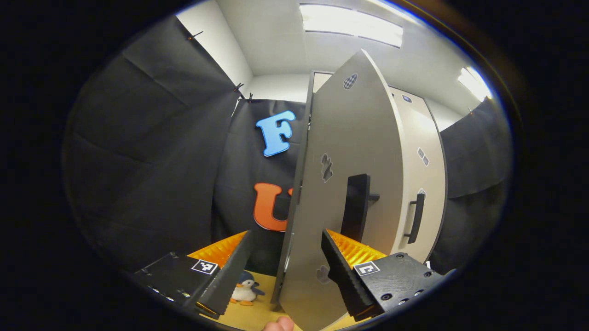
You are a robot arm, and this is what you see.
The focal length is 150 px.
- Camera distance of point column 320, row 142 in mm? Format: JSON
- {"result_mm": 298}
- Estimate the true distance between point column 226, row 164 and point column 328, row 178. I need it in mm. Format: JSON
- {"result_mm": 698}
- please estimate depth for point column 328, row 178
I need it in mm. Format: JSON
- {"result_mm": 241}
